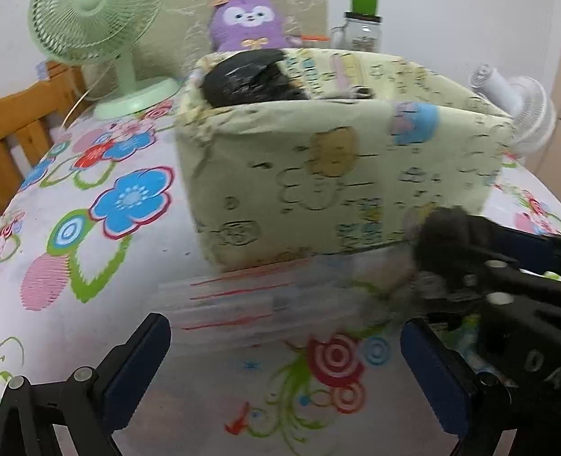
Operator: Could you work out the distance between the surface at (291,409) and the surface at (471,263), in centimetres? Digits only.
Robot: 10.1
Operator: Please give distance of the surface at (276,444) from the surface at (115,379). Use centimetres. Digits only.
Robot: 7.7
Operator: What depth does the camera see the surface at (115,379) at, in centimetres? Digits only.
Robot: 6.4
Operator: camera to the surface at (405,136) longer than camera to the surface at (380,72)? (Y/N)
Robot: N
Operator: Does the surface at (240,134) sit beyond the 4 centimeters mark from the camera? (Y/N)
Robot: Y
